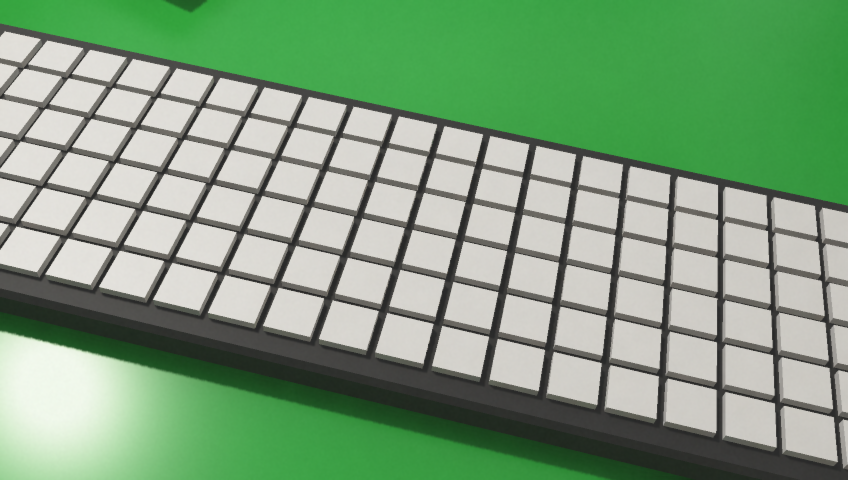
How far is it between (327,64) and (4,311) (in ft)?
0.58

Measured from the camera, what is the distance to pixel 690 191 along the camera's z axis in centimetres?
34.3

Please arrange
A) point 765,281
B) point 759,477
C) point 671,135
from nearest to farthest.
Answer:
point 759,477, point 765,281, point 671,135

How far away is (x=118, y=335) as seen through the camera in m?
0.29

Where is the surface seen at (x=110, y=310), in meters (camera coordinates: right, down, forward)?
(-0.104, 0.023, 0.290)

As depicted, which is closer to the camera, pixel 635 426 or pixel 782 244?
pixel 635 426

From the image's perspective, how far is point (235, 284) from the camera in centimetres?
29.7

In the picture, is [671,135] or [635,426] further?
[671,135]

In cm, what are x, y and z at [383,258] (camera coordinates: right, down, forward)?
(-1.4, 0.7, 31.0)

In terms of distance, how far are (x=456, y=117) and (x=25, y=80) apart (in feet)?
0.58

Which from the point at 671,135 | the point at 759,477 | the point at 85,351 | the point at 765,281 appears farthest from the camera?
the point at 671,135

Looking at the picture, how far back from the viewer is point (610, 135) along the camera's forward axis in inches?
15.20

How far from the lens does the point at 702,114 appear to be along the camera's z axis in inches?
15.75

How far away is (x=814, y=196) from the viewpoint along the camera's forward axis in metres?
0.37

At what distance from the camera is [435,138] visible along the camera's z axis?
35.4 centimetres

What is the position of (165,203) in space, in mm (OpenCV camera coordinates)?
(-94, -13, 317)

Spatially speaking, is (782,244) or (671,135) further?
(671,135)

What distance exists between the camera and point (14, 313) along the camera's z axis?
11.77 inches

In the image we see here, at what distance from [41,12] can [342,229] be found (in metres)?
0.20

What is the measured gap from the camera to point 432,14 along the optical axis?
43.1 centimetres

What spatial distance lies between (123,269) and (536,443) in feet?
0.49

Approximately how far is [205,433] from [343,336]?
0.176 ft

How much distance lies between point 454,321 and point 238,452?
0.268ft
